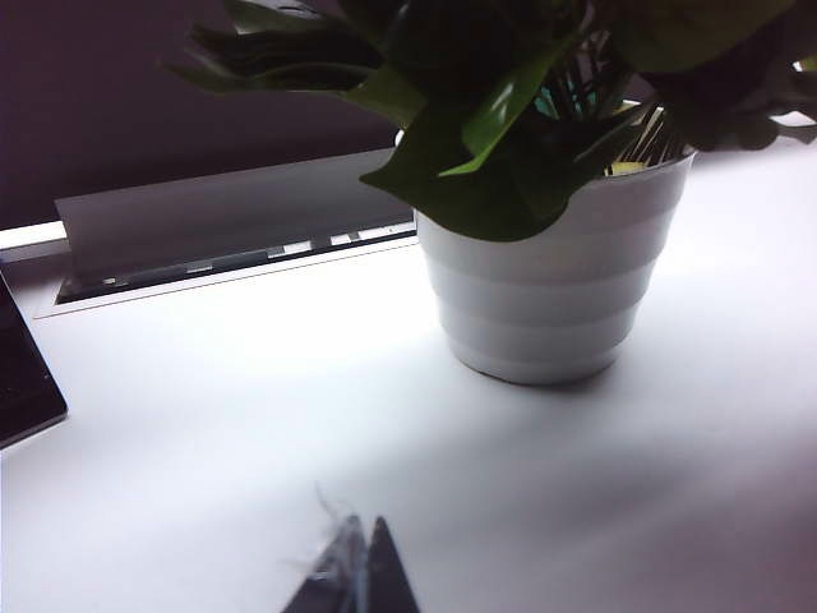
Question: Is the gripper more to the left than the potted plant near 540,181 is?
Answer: yes

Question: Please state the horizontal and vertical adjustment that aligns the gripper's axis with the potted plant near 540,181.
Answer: 46 millimetres to the right, then 26 millimetres up

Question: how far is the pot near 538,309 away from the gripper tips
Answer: 219 millimetres

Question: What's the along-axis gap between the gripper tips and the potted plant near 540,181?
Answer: 112 millimetres

